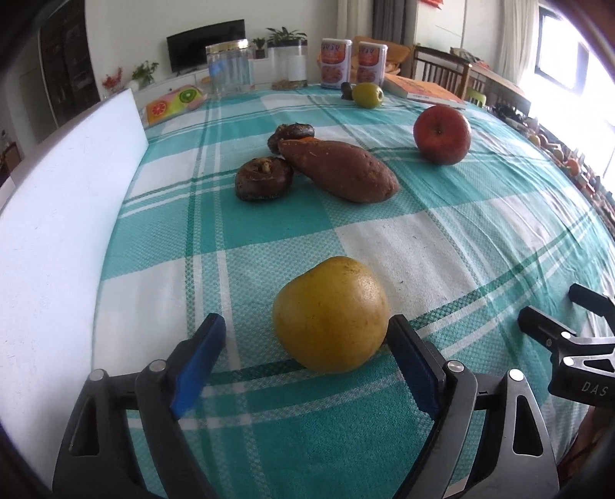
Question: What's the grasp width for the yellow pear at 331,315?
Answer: The yellow pear at 331,315: about 4.7 centimeters.

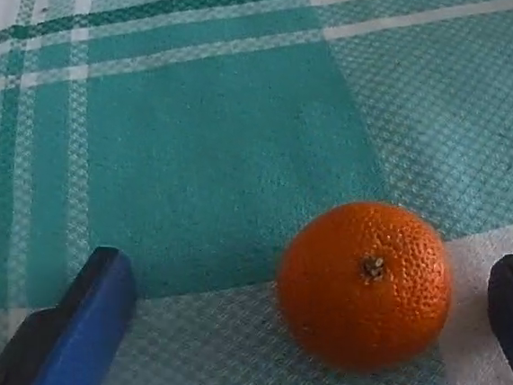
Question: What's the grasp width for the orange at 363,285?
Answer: The orange at 363,285: about 3.3 centimeters.

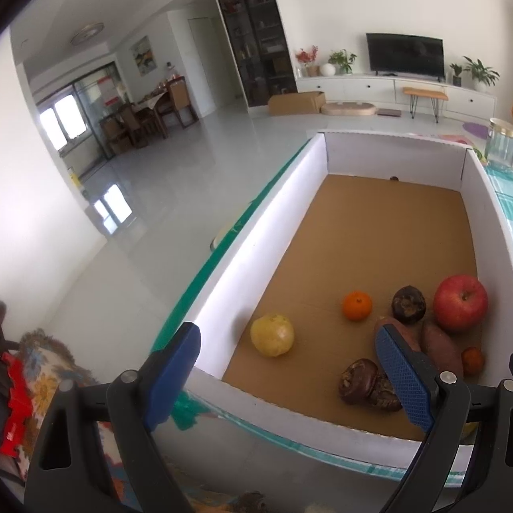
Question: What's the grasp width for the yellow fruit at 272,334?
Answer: The yellow fruit at 272,334: about 5.0 centimeters.

